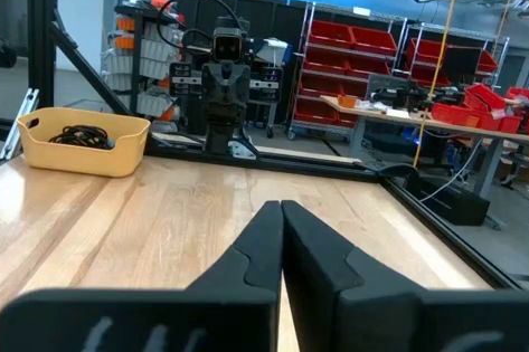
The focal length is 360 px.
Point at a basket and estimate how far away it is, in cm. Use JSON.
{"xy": [48, 155], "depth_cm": 57.8}
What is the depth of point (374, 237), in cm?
53.2
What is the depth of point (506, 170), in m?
3.671
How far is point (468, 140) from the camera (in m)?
3.679
